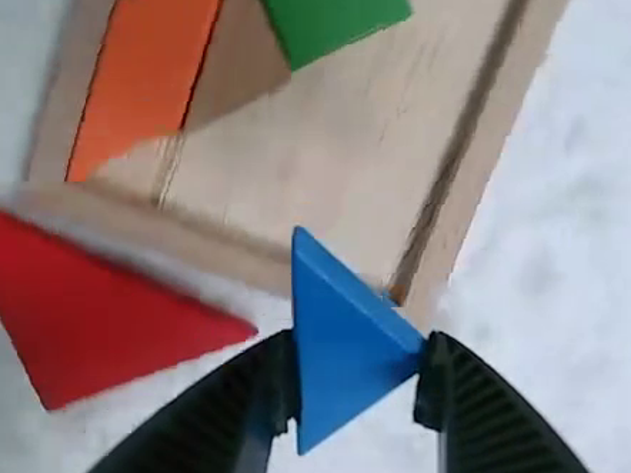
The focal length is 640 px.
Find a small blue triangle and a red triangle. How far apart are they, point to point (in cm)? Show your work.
Small blue triangle: at (357, 349), depth: about 12.3 cm
Red triangle: at (90, 327), depth: about 18.8 cm
Gap in the image plane: about 7.7 cm
Depth gap = 18.8 - 12.3 = 6.5 cm
Distance = sqrt(gap in the image plane^2 + depth gap^2) = sqrt(7.7^2 + 6.5^2) = 10.1 cm
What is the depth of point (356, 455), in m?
0.21
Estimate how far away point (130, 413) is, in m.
0.20
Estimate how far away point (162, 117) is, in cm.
17.4
